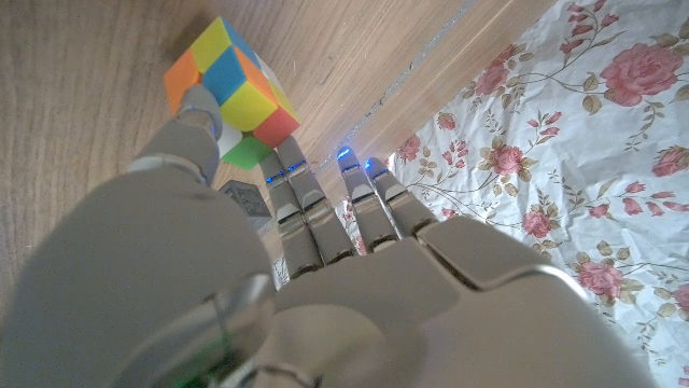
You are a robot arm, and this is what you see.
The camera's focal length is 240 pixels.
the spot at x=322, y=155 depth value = 39.8 centimeters
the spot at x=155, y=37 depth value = 14.3 centimeters
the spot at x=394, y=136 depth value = 52.3 centimeters
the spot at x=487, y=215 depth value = 50.6 centimeters
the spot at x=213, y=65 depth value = 12.4 centimeters
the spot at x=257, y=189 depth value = 34.6 centimeters
